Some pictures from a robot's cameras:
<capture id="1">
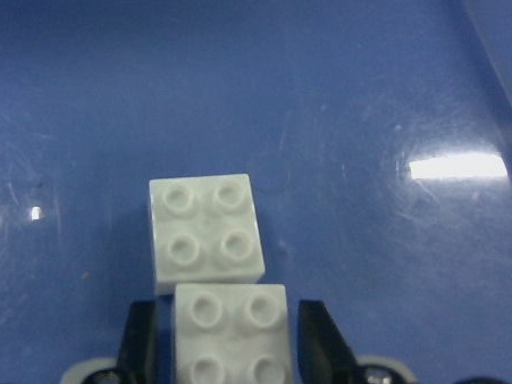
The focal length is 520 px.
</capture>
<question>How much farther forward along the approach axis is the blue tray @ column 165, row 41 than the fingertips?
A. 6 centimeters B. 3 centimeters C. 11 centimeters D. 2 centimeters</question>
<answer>A.</answer>
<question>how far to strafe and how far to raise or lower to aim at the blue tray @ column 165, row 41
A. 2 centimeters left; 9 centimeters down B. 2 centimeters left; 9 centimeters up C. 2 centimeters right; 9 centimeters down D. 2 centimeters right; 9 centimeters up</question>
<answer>B.</answer>
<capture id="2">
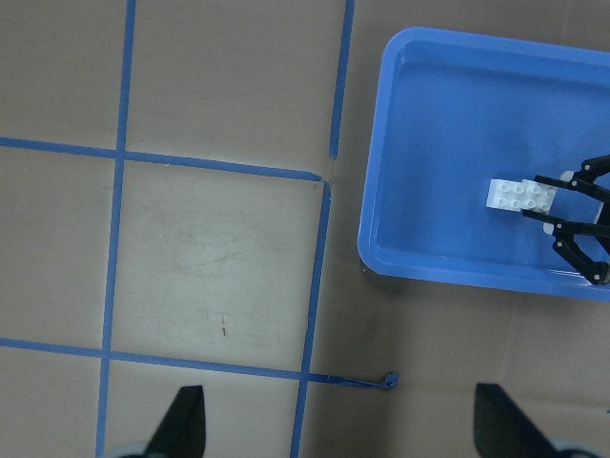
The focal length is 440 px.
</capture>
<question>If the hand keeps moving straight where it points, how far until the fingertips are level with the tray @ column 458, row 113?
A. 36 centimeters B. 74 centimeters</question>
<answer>A.</answer>
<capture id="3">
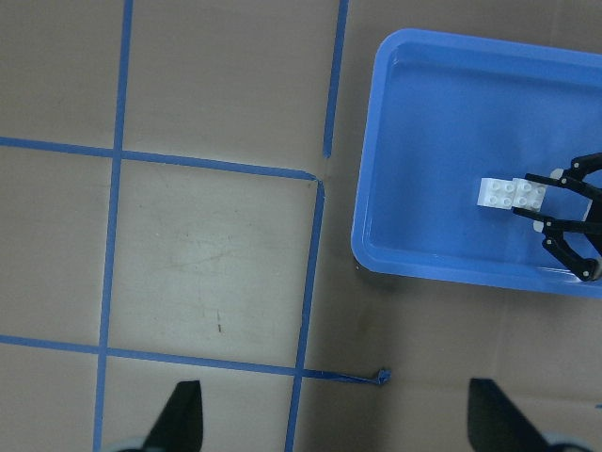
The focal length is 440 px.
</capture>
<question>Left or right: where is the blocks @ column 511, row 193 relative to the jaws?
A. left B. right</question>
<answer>B.</answer>
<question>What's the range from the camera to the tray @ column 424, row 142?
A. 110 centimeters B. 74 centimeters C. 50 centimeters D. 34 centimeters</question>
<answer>C.</answer>
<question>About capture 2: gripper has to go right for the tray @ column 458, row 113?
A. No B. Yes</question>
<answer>B.</answer>
